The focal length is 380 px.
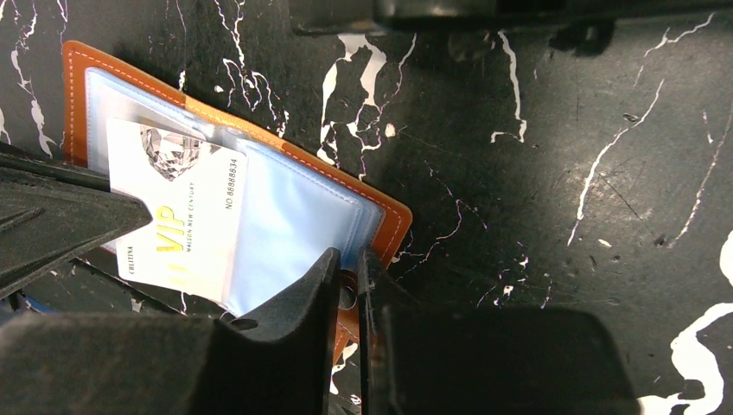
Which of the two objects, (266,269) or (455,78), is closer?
(455,78)

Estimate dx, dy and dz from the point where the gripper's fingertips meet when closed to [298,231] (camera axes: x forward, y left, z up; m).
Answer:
(0.007, 0.021, 0.009)

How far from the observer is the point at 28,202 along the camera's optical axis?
0.448 feet

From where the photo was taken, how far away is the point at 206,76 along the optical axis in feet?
0.486

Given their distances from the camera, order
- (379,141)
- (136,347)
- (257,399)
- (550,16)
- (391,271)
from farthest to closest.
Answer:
(391,271), (379,141), (550,16), (257,399), (136,347)

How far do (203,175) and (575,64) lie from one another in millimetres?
137

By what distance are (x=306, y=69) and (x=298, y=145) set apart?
29 millimetres

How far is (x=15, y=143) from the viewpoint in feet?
0.687

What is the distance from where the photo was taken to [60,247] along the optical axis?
0.489ft

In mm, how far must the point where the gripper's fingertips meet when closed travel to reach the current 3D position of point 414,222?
30

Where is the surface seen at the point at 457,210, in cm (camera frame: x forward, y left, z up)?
(13.4, -3.2, 0.0)

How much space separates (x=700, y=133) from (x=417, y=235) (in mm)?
89

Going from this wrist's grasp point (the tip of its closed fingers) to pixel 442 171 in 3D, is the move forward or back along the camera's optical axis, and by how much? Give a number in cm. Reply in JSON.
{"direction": "back", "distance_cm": 1.9}

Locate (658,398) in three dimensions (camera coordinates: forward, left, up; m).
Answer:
(0.136, -0.107, -0.068)

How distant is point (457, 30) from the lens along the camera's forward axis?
0.365 ft

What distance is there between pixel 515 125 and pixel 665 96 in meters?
0.038

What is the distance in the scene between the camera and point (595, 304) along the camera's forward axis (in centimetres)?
13.0

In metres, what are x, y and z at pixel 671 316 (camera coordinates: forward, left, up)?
(0.122, -0.101, -0.035)

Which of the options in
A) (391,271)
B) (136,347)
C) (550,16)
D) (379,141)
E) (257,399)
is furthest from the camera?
(391,271)

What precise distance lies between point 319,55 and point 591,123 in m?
0.089

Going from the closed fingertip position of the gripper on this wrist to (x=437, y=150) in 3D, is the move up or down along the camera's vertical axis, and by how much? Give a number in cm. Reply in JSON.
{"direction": "up", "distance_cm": 3.8}

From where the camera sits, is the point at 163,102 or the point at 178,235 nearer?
the point at 163,102

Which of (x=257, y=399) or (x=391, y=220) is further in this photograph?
(x=391, y=220)

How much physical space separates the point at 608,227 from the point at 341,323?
111 mm

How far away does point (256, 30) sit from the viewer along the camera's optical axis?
0.437 ft

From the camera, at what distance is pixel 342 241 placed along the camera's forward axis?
0.151m

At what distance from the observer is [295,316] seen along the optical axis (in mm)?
79
